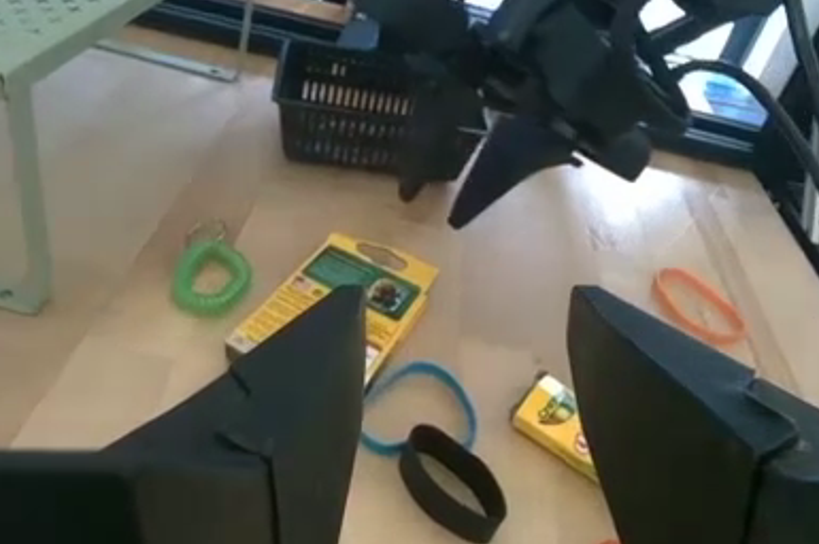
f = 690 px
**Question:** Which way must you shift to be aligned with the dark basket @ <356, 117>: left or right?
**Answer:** left

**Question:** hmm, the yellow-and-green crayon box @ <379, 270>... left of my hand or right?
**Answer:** left

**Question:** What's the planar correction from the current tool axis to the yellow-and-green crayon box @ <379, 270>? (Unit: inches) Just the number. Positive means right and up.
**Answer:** -0.9, -4.8

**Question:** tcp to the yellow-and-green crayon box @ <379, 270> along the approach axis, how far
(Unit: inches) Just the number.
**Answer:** 10.4

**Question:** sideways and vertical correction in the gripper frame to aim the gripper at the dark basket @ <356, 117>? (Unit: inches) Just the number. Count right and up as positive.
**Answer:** -1.7, -2.1

